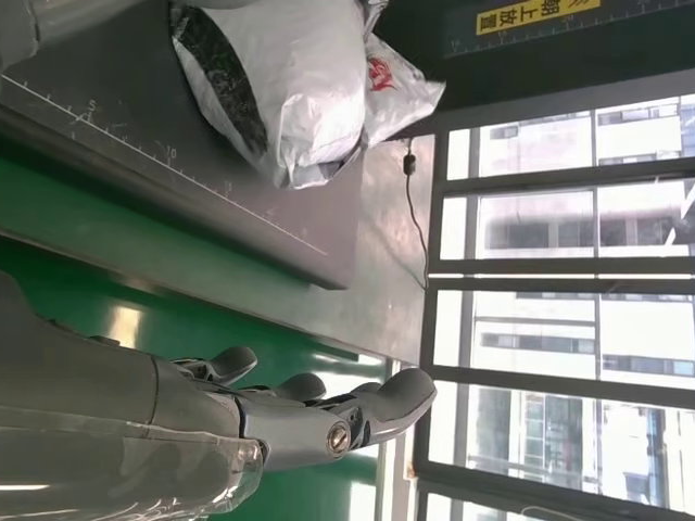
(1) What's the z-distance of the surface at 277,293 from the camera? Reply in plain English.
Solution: Maybe 0.395 m.
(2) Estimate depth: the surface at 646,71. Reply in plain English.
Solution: Maybe 0.350 m.
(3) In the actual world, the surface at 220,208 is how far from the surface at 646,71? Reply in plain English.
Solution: That's roughly 0.313 m.
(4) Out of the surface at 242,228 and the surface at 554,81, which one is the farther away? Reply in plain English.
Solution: I'd go with the surface at 554,81.
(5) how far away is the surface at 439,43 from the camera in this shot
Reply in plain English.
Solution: It's roughly 0.426 m from the lens.
